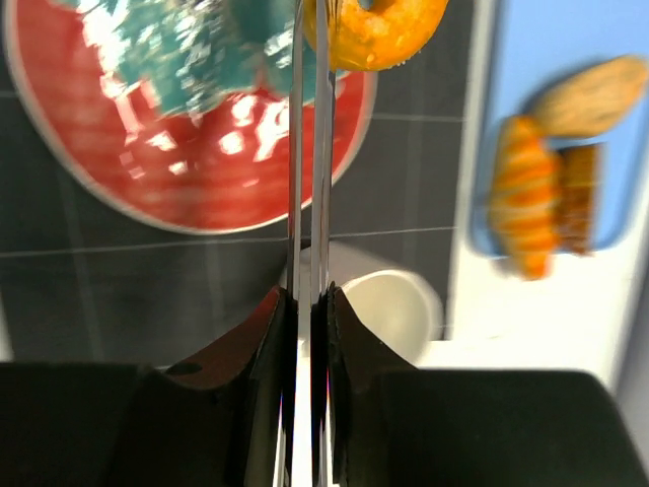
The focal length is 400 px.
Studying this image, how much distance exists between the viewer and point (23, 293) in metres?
0.260

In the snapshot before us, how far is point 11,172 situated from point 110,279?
0.286ft

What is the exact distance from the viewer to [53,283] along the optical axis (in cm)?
26.5

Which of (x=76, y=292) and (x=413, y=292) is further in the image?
(x=76, y=292)

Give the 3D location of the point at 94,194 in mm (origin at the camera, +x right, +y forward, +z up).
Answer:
(-152, 260, 37)

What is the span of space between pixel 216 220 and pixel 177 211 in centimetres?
2.6

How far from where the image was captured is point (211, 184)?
27.4cm

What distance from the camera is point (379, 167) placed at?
33.2cm

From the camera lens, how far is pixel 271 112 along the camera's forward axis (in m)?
0.281

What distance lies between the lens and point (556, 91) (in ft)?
1.137

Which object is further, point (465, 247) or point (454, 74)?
point (465, 247)

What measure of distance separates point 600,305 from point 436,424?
571mm

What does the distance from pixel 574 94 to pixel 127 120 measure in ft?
1.178

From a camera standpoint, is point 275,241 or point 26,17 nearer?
point 26,17

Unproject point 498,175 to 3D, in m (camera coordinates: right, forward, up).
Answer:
(0.154, 0.351, 0.066)

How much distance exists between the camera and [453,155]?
0.355 meters

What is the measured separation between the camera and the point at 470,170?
0.365 m
